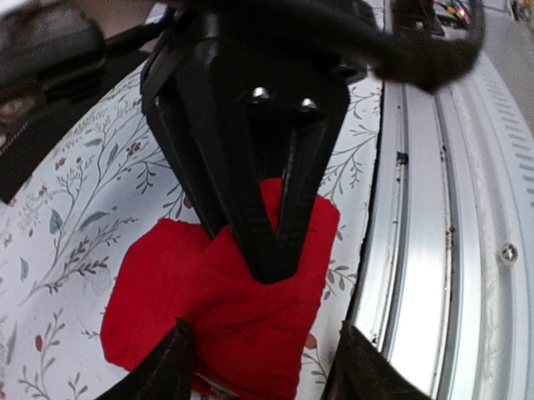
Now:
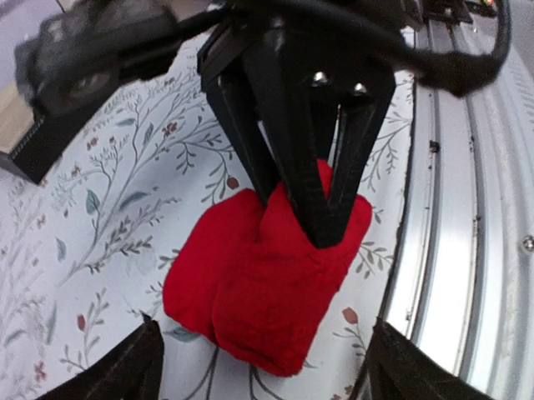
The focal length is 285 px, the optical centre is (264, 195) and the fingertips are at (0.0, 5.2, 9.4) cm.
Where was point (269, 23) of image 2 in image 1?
[202, 34]
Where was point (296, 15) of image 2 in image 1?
[230, 20]
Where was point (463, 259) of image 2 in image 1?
[436, 275]
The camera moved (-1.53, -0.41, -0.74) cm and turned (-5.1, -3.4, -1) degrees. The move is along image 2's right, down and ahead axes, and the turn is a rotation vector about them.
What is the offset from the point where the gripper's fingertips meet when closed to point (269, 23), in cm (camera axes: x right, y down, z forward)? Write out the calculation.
Match in image 1: (202, 34)
Lens distortion: too large to triangulate
Depth by eye: about 7.6 cm
Right of the camera: about 0.2 cm
Down from the camera: about -5.3 cm
From the fingertips = (right, down, depth) - fingertips = (0.2, -5.3, 7.6) - (0.0, 5.2, 9.4) = (0.2, -10.5, -1.8) cm
If I closed now, would that point be between the fingertips? no
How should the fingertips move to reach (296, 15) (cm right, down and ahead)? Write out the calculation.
Match in image 1: (230, 20)
Lens distortion: too large to triangulate
Depth by eye: about 7.6 cm
Right of the camera: about 1.0 cm
Down from the camera: about -5.6 cm
From the fingertips = (right, down, depth) - fingertips = (1.0, -5.6, 7.6) - (0.0, 5.2, 9.4) = (1.0, -10.8, -1.8) cm
If I closed now, would that point be between the fingertips? no
